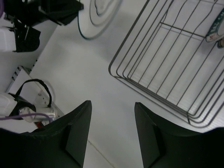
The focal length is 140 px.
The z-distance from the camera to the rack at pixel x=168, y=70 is 39 centimeters.
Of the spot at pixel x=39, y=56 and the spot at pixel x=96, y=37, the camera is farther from the spot at pixel x=39, y=56.
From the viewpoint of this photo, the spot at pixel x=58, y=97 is 55 centimeters away.
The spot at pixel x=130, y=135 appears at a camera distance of 41 centimeters.
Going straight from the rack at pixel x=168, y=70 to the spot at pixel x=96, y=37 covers 29 centimeters.
